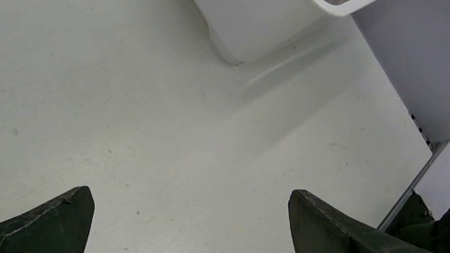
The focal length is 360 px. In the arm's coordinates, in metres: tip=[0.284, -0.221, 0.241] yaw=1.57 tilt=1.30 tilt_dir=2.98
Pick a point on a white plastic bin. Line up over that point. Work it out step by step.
White plastic bin: pixel (257, 1)
Where the gripper would land: (76, 250)
Offset right in the picture: about 0.127 m
Offset up in the picture: about 0.251 m
Picture right, in the arm's axes = (cos(yaw), sin(yaw)) = (cos(1.57), sin(1.57)) = (0.001, 1.000)
Picture up, in the arm's axes = (-sin(yaw), cos(yaw)) = (-1.000, 0.001)
Move = offset right * picture right + offset up * picture up = 0.127 * (0.001, 1.000) + 0.251 * (-1.000, 0.001) = (-0.251, 0.127) m
New position = tip + move = (0.284, -0.221) + (-0.251, 0.127) = (0.033, -0.094) m
Distance to move = sqrt((-0.251)^2 + 0.127^2) = 0.281 m
Lined up before the move (within 0.02 m)? 0.281 >= 0.02, so no
